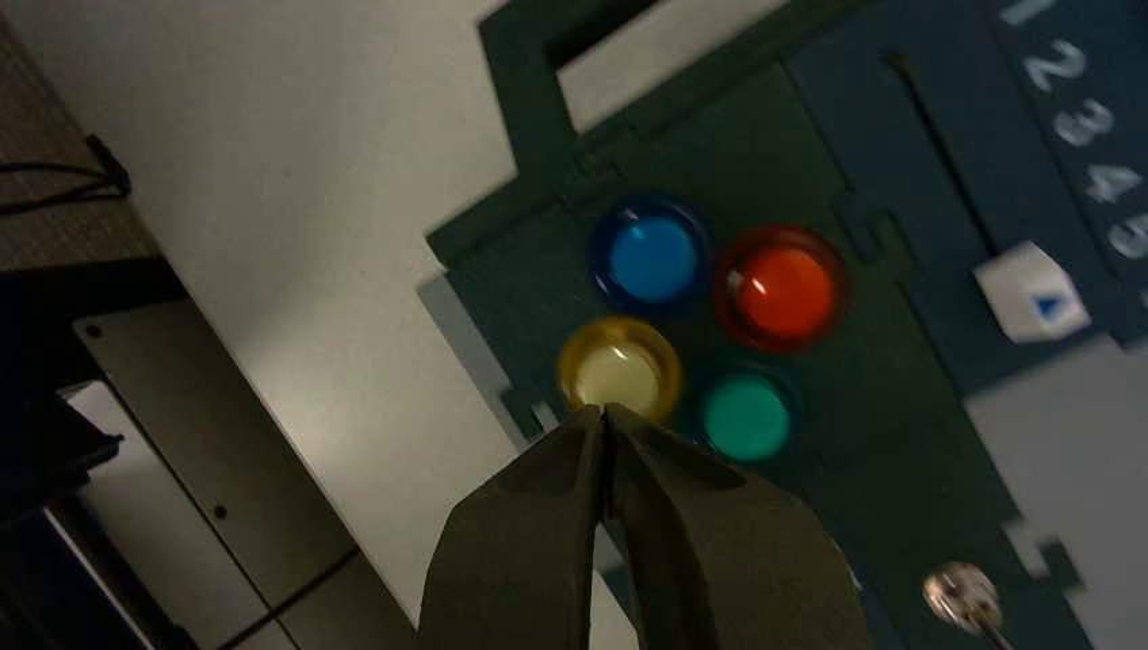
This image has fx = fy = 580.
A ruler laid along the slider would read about 22 millimeters.
